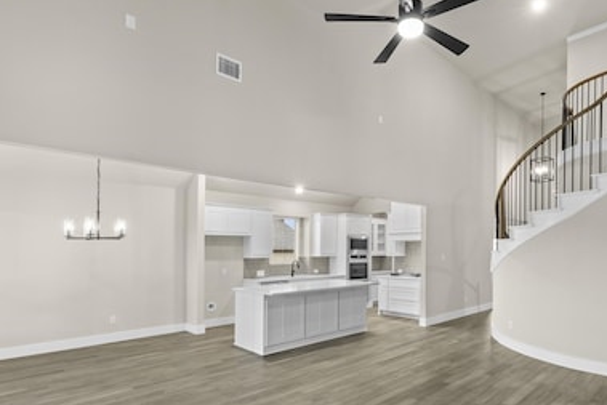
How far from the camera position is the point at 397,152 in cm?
670

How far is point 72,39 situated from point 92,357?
3.84m

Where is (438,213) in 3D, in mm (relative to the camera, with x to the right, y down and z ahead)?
(2762, 239, 7299)

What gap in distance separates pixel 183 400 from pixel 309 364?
4.94 feet

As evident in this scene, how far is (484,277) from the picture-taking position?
8.21m

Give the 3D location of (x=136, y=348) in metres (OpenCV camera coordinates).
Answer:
(-2.30, 2.16, 5.95)

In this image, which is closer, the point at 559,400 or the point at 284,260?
the point at 559,400

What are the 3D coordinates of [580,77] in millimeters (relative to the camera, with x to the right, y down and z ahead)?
(5048, -2277, 6307)

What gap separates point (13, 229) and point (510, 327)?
690 cm

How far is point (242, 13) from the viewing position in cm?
531

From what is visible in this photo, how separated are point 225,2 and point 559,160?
6.29 meters

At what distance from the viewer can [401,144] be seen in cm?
678

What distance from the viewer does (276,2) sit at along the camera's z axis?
18.7 feet

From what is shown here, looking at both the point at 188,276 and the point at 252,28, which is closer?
the point at 252,28

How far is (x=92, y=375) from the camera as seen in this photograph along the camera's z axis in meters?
4.71

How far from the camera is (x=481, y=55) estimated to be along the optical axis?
7.22 metres

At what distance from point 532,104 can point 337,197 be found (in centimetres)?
583

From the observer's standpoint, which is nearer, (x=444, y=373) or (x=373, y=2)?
(x=444, y=373)

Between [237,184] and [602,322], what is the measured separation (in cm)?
637

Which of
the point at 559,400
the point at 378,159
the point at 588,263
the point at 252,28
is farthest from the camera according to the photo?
the point at 378,159

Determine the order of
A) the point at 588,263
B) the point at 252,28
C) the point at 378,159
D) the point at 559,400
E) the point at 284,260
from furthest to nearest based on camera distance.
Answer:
the point at 284,260, the point at 378,159, the point at 252,28, the point at 588,263, the point at 559,400

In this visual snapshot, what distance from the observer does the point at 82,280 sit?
634 centimetres

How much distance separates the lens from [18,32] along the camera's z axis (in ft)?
12.3
